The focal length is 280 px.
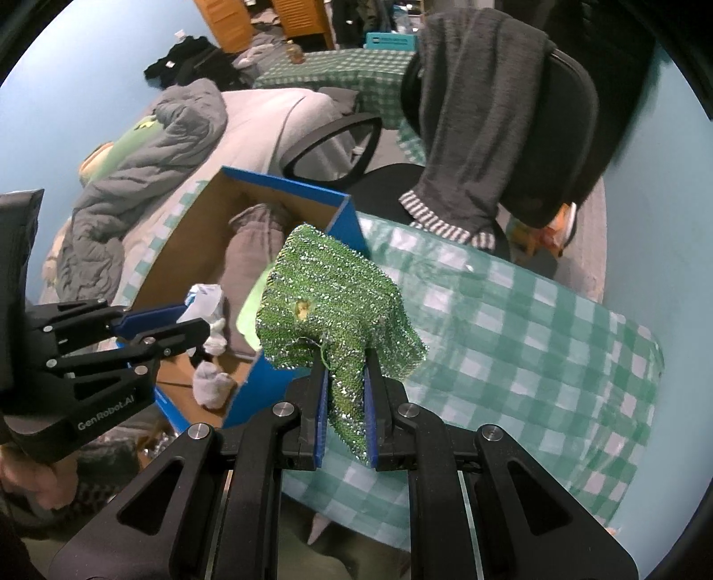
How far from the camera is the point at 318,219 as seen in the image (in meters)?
0.354

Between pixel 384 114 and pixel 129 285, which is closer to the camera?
pixel 129 285

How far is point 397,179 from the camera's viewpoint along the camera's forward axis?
692 mm

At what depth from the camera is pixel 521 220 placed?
0.492 meters

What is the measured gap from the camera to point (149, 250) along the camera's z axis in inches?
19.44

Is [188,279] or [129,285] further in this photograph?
[129,285]

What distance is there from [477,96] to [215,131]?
3.526 feet

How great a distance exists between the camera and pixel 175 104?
0.851 meters

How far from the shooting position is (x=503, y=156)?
0.429 m

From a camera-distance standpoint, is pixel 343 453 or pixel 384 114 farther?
pixel 384 114

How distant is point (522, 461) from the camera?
0.049 m

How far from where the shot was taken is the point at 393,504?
25.1cm

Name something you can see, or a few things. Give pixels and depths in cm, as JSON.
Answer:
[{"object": "sparkly green cloth", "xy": [332, 299], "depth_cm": 12.2}]

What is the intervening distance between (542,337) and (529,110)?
389mm

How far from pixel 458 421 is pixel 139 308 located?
448 mm

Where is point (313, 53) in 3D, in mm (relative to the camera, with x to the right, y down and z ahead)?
(-225, -1692, 1429)

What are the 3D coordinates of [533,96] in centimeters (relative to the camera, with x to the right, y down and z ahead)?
(32.9, -33.6, 30.4)

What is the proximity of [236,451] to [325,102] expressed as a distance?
1.343m
